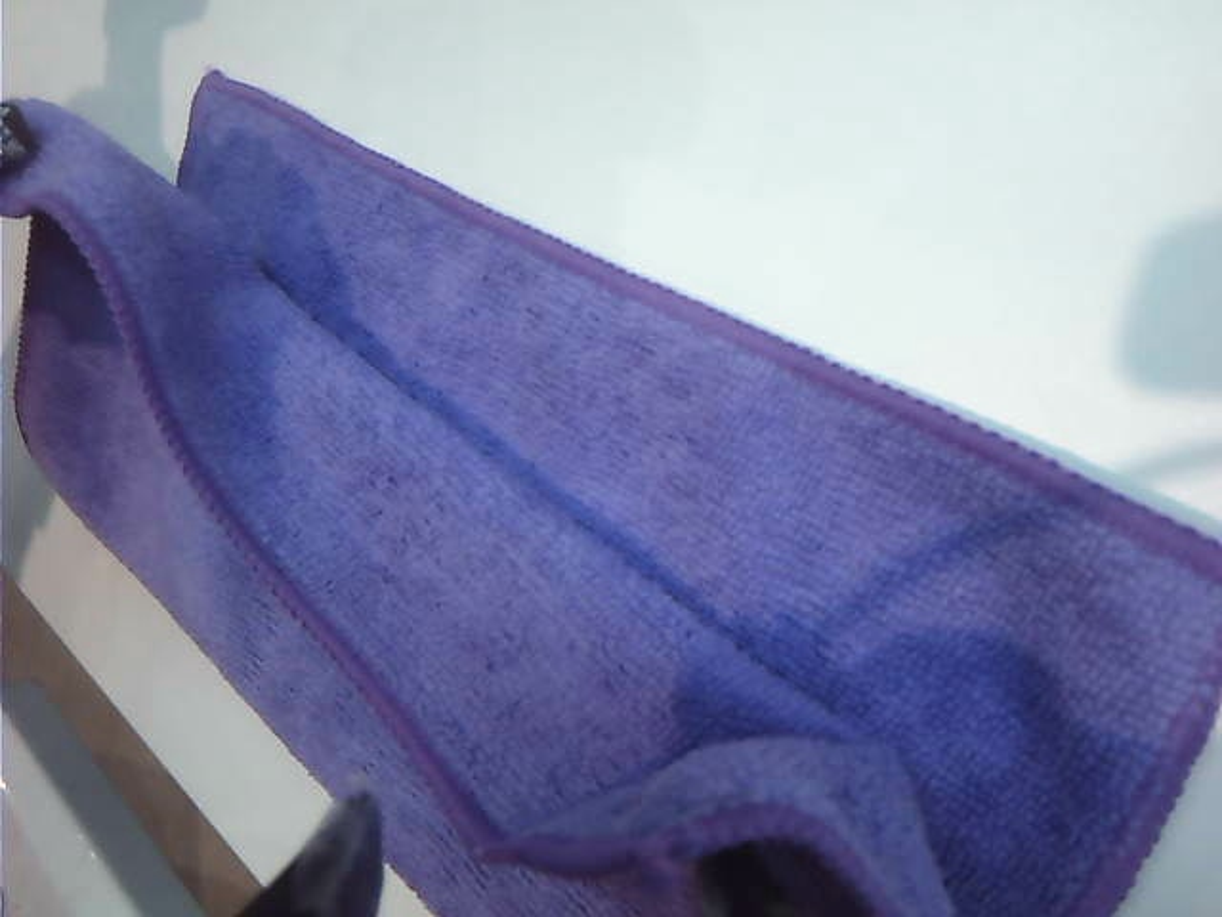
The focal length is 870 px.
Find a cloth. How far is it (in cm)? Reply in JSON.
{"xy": [632, 575], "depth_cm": 16.6}
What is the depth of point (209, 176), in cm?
26.8
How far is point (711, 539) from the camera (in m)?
0.17
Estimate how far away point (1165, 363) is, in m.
0.13
